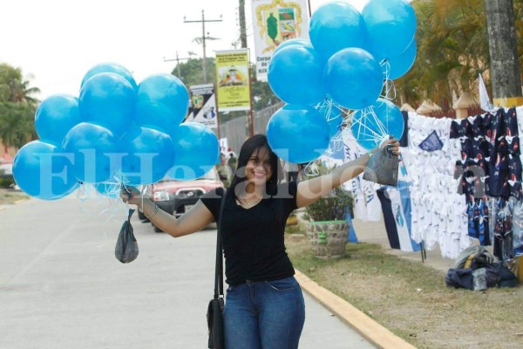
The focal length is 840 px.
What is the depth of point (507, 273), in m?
8.984
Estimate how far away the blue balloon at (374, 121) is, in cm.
486.7
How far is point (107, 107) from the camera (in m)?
4.312
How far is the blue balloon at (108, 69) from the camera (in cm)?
465.6
